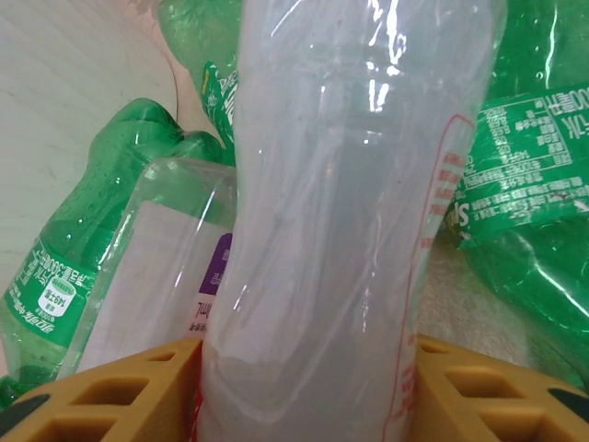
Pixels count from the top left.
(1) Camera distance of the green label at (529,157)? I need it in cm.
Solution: The distance from the camera to the green label at (529,157) is 8.0 cm.
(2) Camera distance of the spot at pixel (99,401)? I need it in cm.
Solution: The distance from the camera to the spot at pixel (99,401) is 7.0 cm.
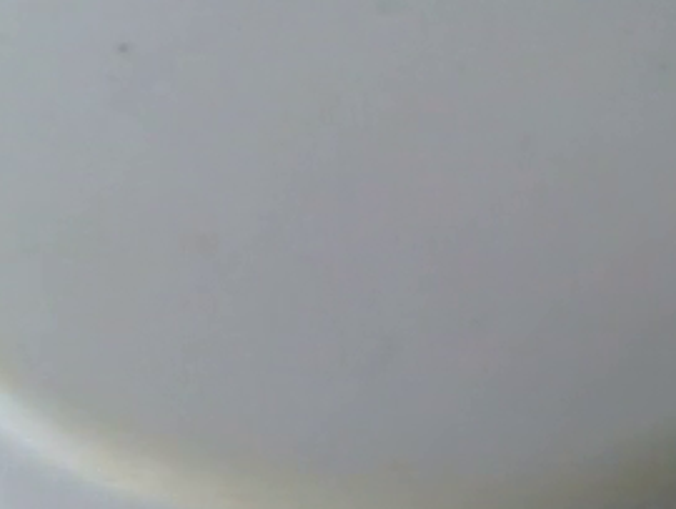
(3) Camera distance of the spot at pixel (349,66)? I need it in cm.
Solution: The distance from the camera to the spot at pixel (349,66) is 6.0 cm.
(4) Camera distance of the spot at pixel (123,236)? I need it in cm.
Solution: The distance from the camera to the spot at pixel (123,236) is 5.3 cm.
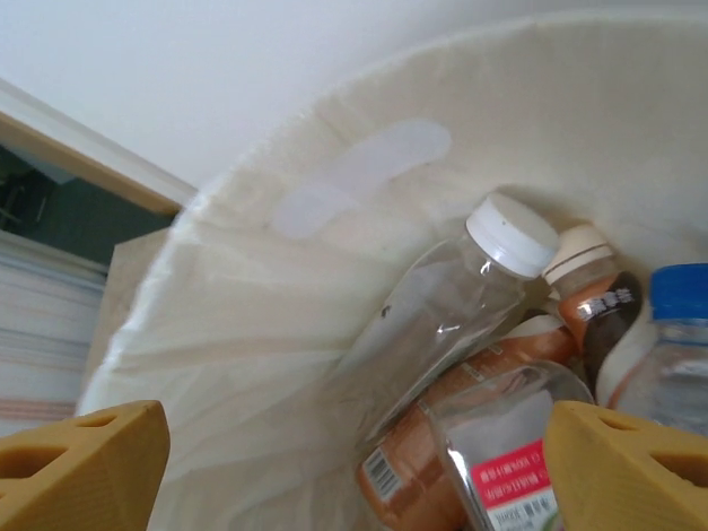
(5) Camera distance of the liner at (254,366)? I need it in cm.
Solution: The distance from the camera to the liner at (254,366) is 21.9 cm.
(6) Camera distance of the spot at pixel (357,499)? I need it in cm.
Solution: The distance from the camera to the spot at pixel (357,499) is 28.3 cm.
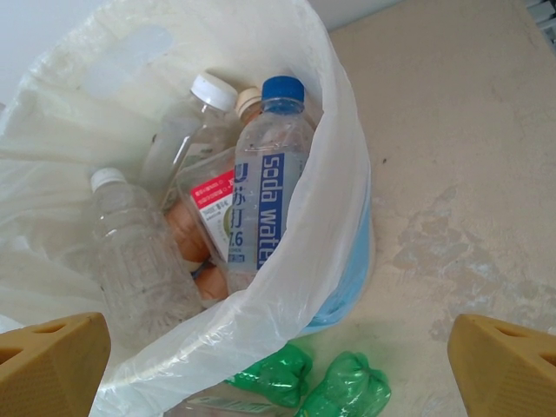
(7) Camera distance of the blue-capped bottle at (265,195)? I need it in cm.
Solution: The distance from the camera to the blue-capped bottle at (265,195) is 21.9 cm.
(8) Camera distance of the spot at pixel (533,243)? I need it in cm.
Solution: The distance from the camera to the spot at pixel (533,243) is 35.4 cm.
